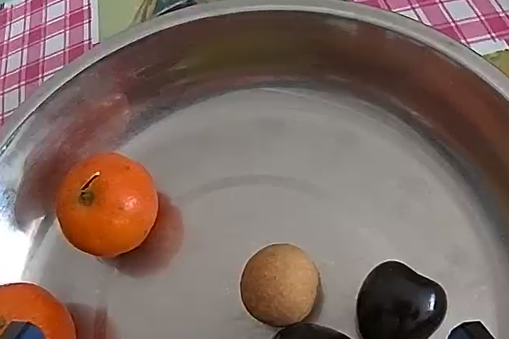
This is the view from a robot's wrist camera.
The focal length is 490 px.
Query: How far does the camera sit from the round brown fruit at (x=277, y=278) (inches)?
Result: 5.6 inches
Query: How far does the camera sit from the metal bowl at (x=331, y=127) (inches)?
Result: 7.1 inches
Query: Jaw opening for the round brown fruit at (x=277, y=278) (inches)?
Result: 1.0 inches
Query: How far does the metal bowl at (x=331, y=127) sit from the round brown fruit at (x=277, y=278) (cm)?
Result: 6.7 centimetres
